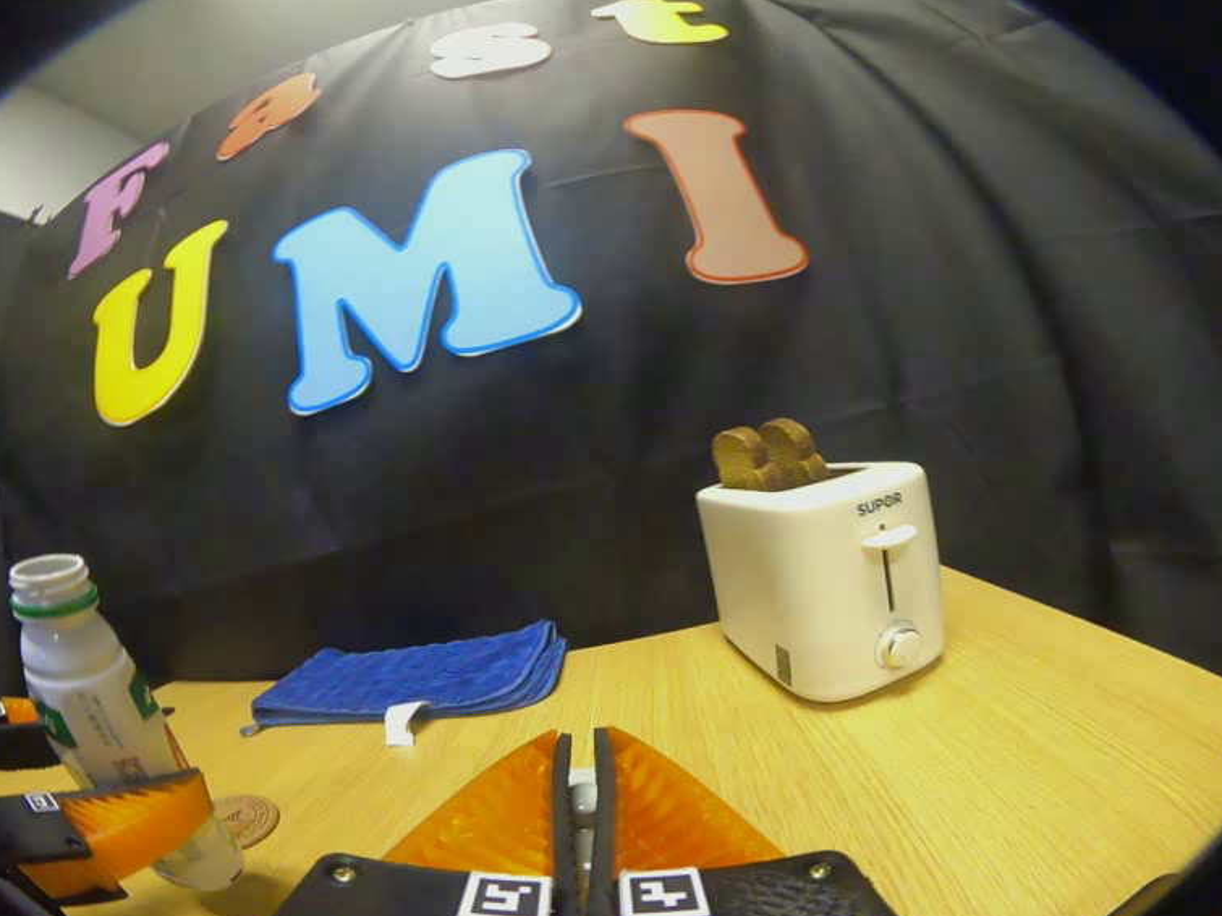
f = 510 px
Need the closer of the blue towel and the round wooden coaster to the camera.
round wooden coaster
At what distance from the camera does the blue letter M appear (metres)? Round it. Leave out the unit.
0.49
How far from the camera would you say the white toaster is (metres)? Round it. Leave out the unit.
0.27
